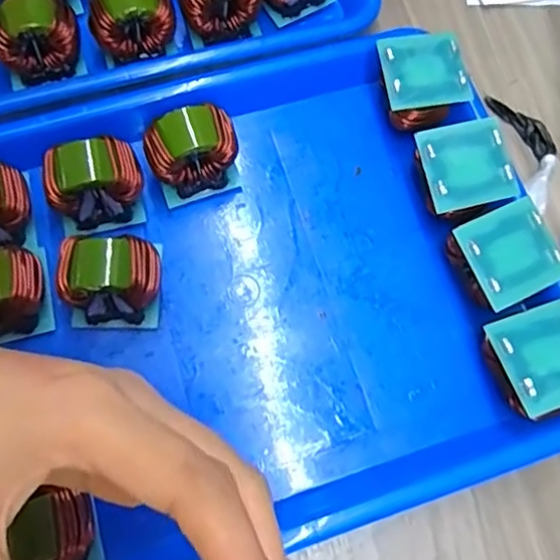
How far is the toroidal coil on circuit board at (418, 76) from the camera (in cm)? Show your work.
Edge pixels: (414, 34), (432, 126)
Actual size ≈ 5.6 cm
Apparent size = √((432 - 414)² + (126 - 34)²) = 94 px
Focal length ≈ 610 px
Distance from the camera = focal length · actual size / apparent size = 610 · 5.6 / 94 = 36.3 cm
